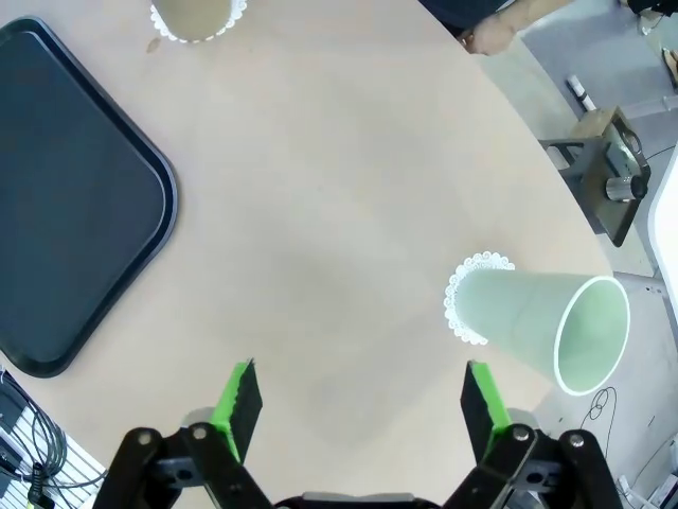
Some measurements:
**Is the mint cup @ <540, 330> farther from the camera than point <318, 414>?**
No

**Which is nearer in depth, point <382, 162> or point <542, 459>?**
Point <542, 459>

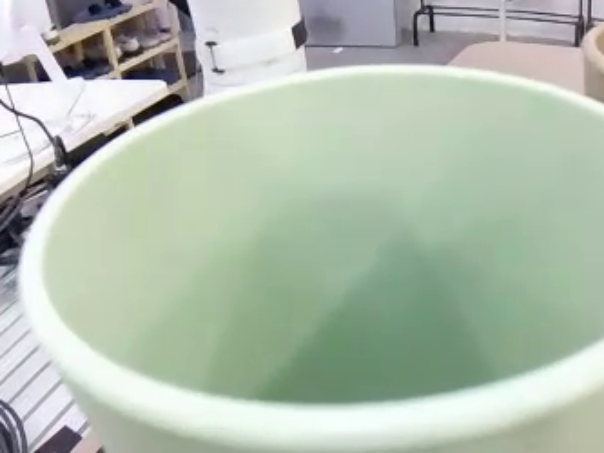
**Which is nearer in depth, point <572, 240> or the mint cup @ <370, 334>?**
Point <572, 240>

